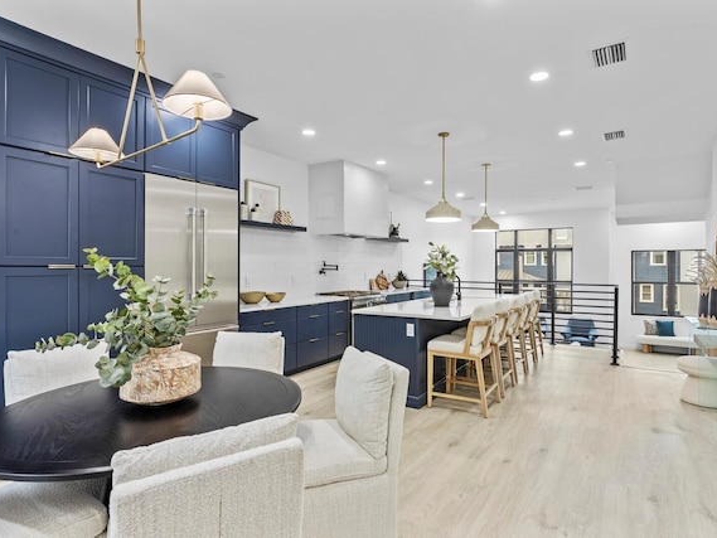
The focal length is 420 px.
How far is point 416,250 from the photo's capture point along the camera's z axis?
8.74 metres

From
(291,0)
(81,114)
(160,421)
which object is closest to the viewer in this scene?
(160,421)

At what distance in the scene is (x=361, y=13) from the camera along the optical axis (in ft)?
8.04

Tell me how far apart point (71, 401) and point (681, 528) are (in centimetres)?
286

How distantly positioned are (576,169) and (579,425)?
4112 millimetres

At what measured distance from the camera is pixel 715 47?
2688 millimetres

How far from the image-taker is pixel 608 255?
9.67 meters

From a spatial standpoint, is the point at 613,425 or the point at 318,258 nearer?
the point at 613,425

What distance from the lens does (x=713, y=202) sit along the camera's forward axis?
488 cm

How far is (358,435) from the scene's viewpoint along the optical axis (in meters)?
1.89

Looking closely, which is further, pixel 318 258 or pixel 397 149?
pixel 318 258

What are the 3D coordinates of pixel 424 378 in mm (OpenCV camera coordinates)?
(620, 1030, 3965)

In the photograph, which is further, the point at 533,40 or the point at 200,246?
the point at 200,246

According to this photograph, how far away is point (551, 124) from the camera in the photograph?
166 inches

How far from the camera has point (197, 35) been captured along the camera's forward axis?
274cm

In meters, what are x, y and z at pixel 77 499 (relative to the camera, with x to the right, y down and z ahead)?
(-0.95, 0.78, 1.48)

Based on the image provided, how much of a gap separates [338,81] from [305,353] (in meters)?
3.14

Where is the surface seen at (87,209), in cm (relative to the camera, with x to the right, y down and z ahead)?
(-192, -42, 311)

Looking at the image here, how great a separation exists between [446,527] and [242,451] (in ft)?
4.81

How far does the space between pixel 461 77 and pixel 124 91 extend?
2.57 meters

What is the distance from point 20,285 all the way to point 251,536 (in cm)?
260

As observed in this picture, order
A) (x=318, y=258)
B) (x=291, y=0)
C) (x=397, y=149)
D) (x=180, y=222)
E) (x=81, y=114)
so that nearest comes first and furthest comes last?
(x=291, y=0)
(x=81, y=114)
(x=180, y=222)
(x=397, y=149)
(x=318, y=258)

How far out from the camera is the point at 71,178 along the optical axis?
120 inches
